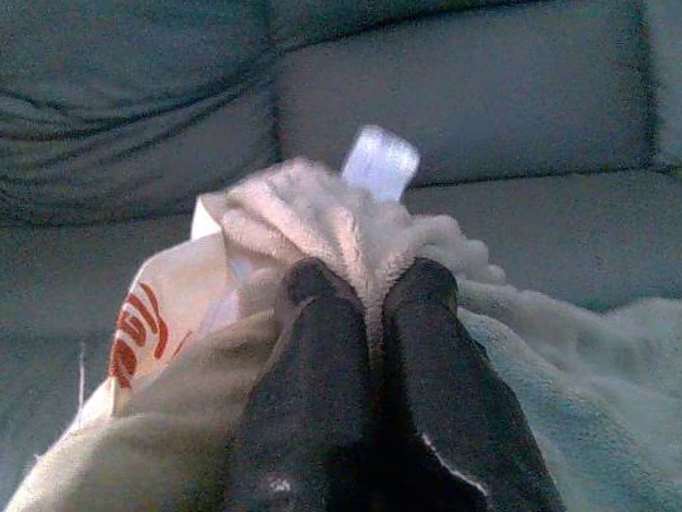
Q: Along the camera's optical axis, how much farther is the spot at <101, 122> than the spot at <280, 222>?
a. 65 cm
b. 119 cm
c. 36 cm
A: a. 65 cm
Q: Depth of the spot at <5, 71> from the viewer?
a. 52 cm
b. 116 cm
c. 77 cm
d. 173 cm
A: c. 77 cm
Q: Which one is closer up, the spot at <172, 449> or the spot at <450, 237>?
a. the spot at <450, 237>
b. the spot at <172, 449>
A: b. the spot at <172, 449>
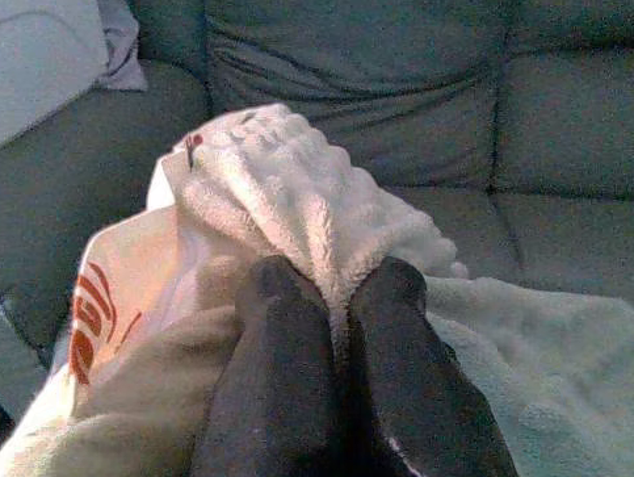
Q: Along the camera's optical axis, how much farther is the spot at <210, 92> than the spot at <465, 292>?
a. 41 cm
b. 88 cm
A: b. 88 cm
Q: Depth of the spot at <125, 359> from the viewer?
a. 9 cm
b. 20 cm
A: a. 9 cm
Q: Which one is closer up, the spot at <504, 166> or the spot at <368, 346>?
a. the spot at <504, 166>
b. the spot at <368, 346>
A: b. the spot at <368, 346>
